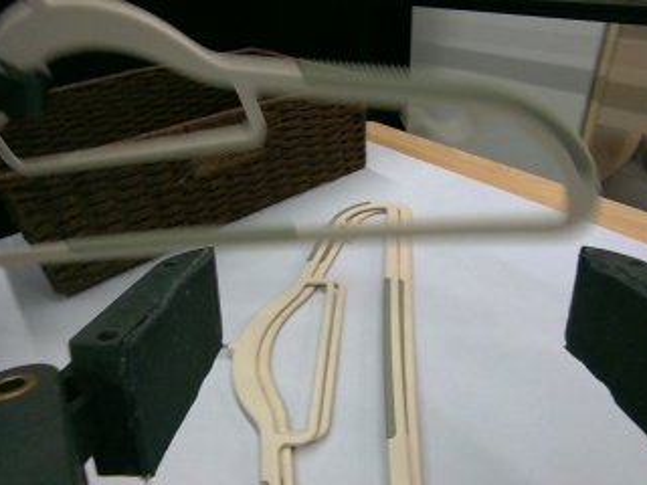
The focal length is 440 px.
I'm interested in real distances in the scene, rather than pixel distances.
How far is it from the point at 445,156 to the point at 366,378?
40.0 centimetres

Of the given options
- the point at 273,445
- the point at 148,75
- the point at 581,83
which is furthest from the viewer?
the point at 581,83

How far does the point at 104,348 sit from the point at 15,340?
1.276 ft

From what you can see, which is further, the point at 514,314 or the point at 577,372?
the point at 514,314

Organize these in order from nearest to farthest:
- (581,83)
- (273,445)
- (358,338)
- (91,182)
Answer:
(273,445)
(358,338)
(91,182)
(581,83)

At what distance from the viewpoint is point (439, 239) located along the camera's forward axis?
1.409 ft

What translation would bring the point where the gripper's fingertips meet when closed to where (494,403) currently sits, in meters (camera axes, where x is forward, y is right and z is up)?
(0.168, 0.095, -0.097)

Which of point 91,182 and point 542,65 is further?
point 542,65

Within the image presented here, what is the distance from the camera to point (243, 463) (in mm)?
267

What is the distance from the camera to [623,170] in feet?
5.440

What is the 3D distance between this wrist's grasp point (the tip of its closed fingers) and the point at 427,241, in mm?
332

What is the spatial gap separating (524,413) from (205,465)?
201 millimetres

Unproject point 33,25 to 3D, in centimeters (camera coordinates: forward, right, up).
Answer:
(19.8, -12.5, 9.4)

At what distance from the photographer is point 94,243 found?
1.295ft

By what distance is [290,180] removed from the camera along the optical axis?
512 millimetres

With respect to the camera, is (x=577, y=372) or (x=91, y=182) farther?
(x=91, y=182)

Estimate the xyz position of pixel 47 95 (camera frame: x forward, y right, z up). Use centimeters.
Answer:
(21.7, -13.1, 7.0)

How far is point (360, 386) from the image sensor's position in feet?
0.993

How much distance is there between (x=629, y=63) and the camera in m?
1.202

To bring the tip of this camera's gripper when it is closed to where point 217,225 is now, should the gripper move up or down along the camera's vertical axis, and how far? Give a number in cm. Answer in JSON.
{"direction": "up", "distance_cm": 2.7}

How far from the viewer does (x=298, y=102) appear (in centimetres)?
47.2

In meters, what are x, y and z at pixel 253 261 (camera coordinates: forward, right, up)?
(0.433, -0.067, -0.019)

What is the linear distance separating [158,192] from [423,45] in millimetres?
1522

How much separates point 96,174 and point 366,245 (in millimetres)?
249

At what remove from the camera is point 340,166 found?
54.9 cm

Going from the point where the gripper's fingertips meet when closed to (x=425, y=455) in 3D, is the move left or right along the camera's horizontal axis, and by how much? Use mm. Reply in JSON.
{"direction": "right", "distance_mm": 44}

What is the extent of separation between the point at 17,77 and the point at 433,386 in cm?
28.8
